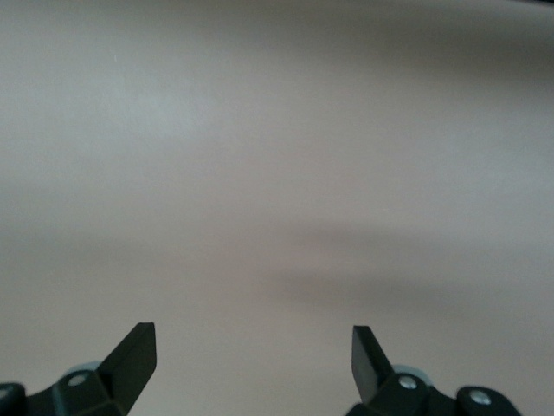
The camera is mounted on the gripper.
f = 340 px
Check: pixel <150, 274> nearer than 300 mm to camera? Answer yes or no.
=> No.
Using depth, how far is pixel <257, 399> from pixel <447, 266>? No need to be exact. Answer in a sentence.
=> Measured point to point, pixel <257, 399> and pixel <447, 266> are 369 mm apart.
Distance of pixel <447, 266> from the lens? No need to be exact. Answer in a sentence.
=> The picture puts pixel <447, 266> at a depth of 510 mm.
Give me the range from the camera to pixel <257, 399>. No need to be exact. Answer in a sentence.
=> Seen from the camera, pixel <257, 399> lies at a depth of 542 mm.
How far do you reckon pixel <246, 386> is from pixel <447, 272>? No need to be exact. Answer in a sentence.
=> The straight-line distance between pixel <246, 386> and pixel <447, 272> is 366 mm.
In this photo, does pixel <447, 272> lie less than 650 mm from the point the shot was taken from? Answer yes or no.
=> Yes.
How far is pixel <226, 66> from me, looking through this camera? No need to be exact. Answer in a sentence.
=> From where the picture was taken, pixel <226, 66> is about 476 mm away.
